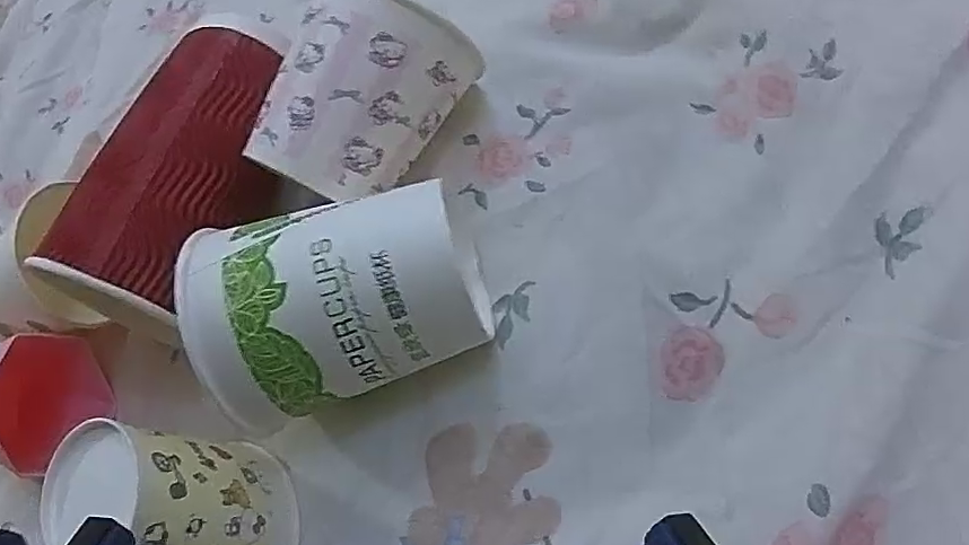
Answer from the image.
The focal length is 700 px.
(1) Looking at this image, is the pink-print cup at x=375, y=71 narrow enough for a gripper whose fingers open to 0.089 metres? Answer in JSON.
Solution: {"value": true}
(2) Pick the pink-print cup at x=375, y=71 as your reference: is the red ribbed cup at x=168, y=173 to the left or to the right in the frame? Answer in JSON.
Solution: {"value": "left"}
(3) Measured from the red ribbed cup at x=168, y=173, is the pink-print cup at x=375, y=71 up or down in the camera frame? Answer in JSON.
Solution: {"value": "up"}
